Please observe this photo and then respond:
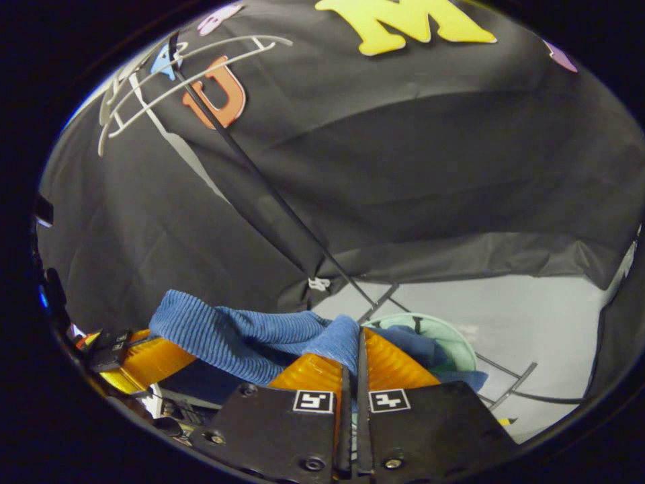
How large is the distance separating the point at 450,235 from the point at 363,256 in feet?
1.391

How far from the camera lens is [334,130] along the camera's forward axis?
0.524 metres

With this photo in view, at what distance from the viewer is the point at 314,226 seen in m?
0.942

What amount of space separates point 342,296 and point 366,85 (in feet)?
3.539

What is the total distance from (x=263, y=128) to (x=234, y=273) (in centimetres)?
75.1

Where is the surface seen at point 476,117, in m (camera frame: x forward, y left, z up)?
(0.346, -0.365, 0.362)

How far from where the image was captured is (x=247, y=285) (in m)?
1.074

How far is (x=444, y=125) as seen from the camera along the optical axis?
40.7 cm

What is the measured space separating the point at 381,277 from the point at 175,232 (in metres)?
0.979

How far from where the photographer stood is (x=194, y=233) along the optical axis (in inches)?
30.25

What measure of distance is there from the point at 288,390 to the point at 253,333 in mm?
73

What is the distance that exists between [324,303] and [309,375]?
3.725 ft

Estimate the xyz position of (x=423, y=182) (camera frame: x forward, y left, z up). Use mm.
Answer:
(586, -305, 211)

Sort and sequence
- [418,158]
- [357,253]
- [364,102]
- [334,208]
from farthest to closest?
[357,253] > [334,208] > [418,158] > [364,102]

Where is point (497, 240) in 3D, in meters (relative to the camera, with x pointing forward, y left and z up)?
(0.698, -0.742, 0.011)

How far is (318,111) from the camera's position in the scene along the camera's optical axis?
1.601ft

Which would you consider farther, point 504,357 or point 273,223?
point 273,223

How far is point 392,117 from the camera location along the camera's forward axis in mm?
441

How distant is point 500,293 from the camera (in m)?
0.630

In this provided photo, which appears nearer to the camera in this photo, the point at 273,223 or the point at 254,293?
the point at 273,223

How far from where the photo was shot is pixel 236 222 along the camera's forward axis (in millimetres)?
805

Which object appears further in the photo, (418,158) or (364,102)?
(418,158)

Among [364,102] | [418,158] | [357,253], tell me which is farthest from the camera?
[357,253]
